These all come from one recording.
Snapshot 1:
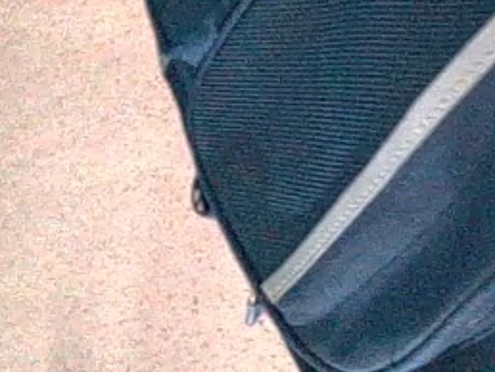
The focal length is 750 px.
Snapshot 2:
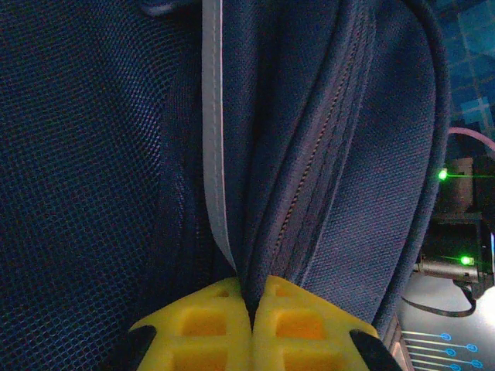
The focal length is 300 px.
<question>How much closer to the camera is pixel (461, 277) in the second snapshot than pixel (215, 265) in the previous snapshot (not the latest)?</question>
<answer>17.9 cm</answer>
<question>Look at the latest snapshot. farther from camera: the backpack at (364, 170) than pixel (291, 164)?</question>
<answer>yes</answer>
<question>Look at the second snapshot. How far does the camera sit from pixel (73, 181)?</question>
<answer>9.8 cm</answer>
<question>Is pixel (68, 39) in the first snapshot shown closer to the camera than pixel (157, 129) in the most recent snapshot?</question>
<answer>no</answer>
